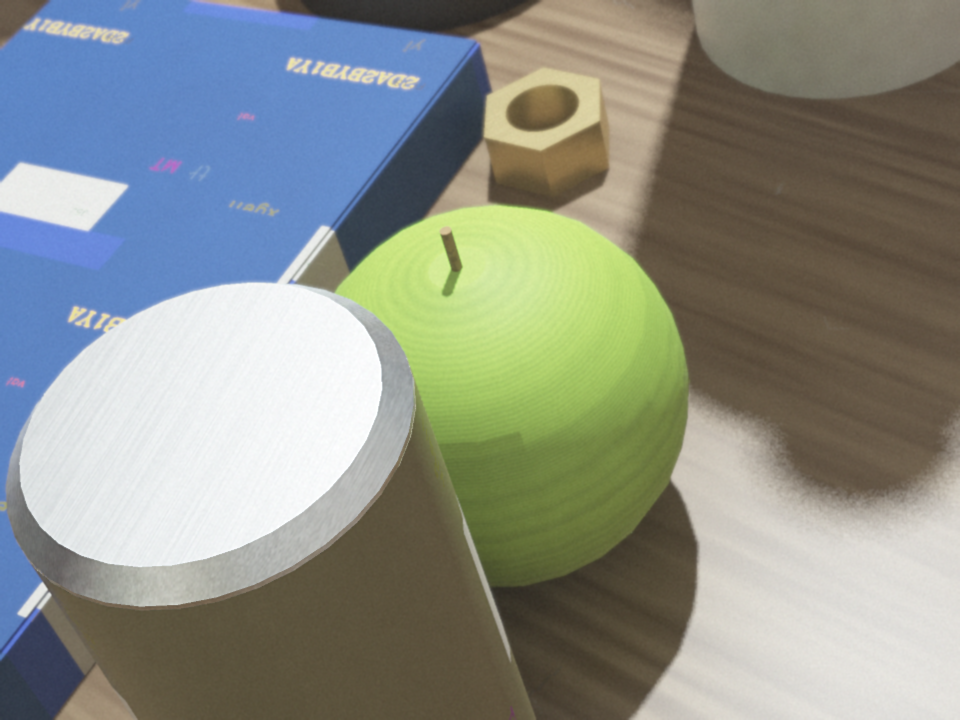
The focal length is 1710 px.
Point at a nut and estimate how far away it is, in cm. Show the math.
Position in the image: (552, 149)
Edge pixels: (486, 145), (607, 120)
Size in pixels = sqrt((607 - 486)^2 + (145 - 120)^2) = 124 px
Actual size ≈ 3.4 cm
Depth = focal length * actual size / size in pixels = 1710 * 3.4 / 124 = 46.9 cm
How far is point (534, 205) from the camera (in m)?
0.47
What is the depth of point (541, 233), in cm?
35.0
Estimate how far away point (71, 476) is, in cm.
25.9
